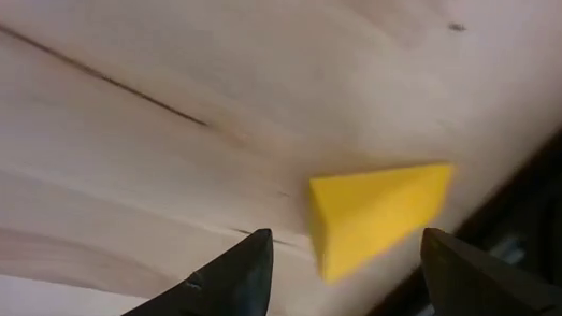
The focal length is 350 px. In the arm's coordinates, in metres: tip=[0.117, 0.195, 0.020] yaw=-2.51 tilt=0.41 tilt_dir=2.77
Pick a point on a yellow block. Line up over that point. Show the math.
Yellow block: at (377, 211)
Where the gripper would land: (345, 216)
Error right in the picture ≈ 0.013 m
Error up in the picture ≈ -0.004 m
Picture right, in the arm's axes = (cos(yaw), sin(yaw)) = (cos(-2.51), sin(-2.51)) = (-0.807, -0.590)
Picture up, in the arm's axes = (-sin(yaw), cos(yaw)) = (0.590, -0.807)
Move = error right · picture right + error up · picture up = 0.013 · (-0.807, -0.590) + (-0.004) · (0.590, -0.807) = (-0.013, -0.004) m
Goal = tip + move = (0.117, 0.195) + (-0.013, -0.004) = (0.104, 0.191) m
Distance to move = √((-0.013)² + (-0.004)²) = 0.014 m
Lined up before the move (within 0.02 m)? 0.014 < 0.02, so yes
